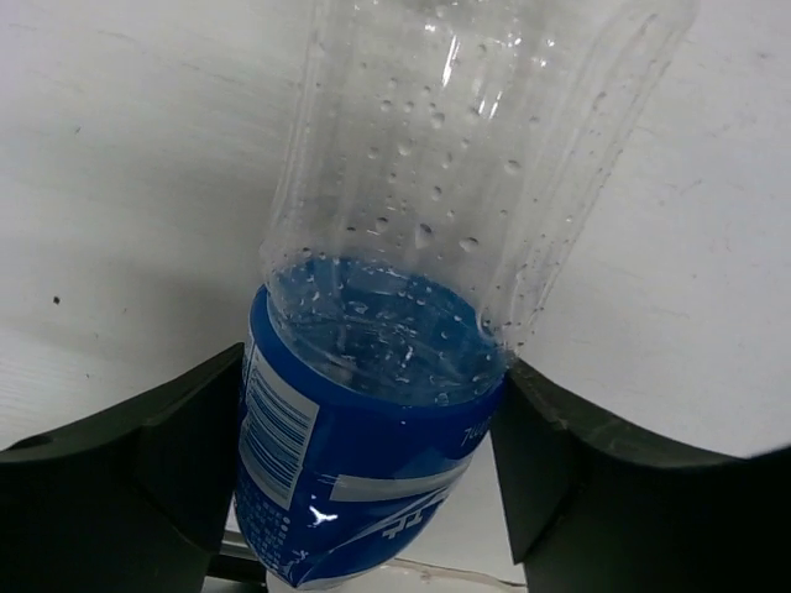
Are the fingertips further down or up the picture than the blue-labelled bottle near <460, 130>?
Down.
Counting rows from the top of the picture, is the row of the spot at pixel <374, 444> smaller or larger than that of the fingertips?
Larger.
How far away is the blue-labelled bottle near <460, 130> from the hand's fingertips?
Roughly 3 inches.
